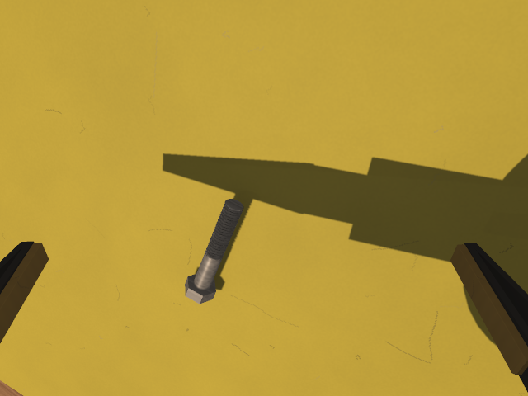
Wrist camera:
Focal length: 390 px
> To center the gripper on point 323,361, go left or right?
The answer is right.
> Measure the sideways offset of the bolt @ 214,254 from the jaws. A rough figure will do.
Around 12 mm to the left.
> left shift needed to align gripper with point 107,374?
Yep
